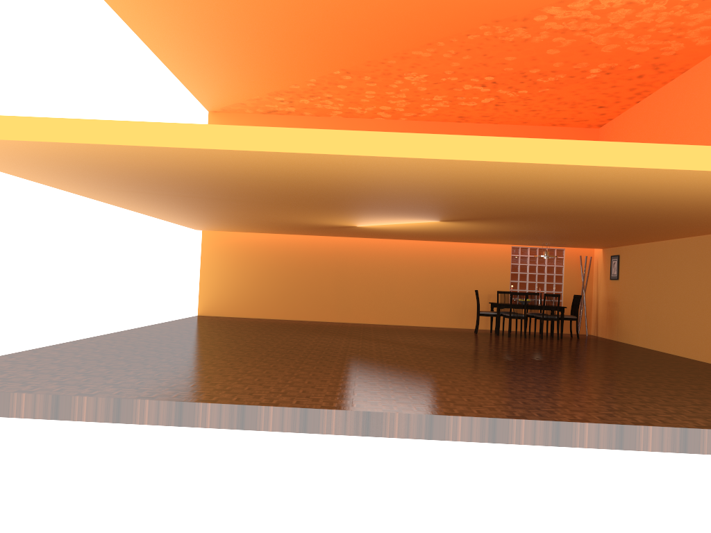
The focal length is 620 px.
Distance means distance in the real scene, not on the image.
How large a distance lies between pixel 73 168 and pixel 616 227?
6.42m

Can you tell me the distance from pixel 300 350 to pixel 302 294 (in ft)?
16.9

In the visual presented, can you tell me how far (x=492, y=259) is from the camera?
12490mm

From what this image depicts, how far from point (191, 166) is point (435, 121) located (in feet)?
27.8

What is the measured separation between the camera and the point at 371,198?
631 centimetres

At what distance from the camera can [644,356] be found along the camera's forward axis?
8644mm

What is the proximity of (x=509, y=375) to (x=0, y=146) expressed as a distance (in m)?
4.85

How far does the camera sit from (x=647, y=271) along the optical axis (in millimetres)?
10059

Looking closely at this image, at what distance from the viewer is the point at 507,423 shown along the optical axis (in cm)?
409

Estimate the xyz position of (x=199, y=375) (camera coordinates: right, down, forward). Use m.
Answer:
(-1.32, 0.93, 5.22)

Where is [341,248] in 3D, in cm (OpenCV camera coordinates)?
(-29, -36, 1255)

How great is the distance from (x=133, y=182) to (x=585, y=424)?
179 inches

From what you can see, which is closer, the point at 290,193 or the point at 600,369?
the point at 290,193

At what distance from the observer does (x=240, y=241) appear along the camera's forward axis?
12.6m

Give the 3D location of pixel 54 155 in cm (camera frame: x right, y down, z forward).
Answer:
(-230, -85, 471)

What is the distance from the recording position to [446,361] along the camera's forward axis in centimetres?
702

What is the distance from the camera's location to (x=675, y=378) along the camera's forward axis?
21.3 feet

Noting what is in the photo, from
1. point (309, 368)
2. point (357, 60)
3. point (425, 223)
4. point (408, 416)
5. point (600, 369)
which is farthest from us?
point (357, 60)

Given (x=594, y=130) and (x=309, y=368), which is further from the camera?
(x=594, y=130)

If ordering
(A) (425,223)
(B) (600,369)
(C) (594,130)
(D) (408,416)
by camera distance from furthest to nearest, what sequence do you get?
1. (C) (594,130)
2. (A) (425,223)
3. (B) (600,369)
4. (D) (408,416)

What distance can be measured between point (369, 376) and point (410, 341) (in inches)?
145

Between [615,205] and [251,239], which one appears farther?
[251,239]

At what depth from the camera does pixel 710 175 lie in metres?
4.25
